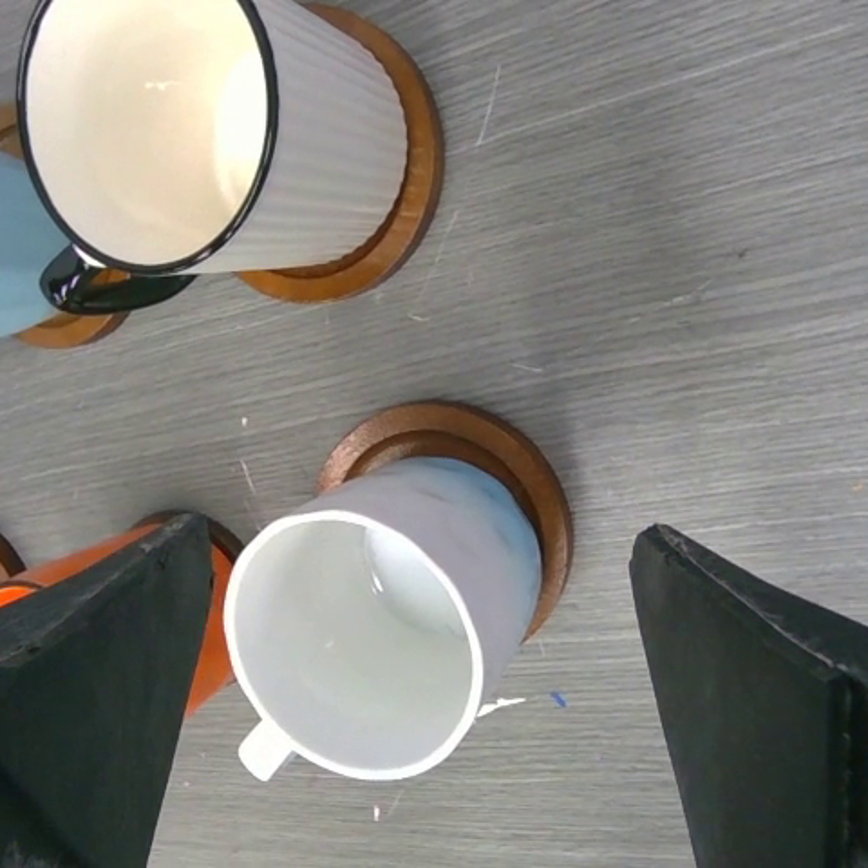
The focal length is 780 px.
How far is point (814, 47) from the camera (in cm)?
24.2
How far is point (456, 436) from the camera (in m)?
0.304
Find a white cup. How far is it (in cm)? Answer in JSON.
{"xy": [375, 624], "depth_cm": 31.2}
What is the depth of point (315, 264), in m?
0.307
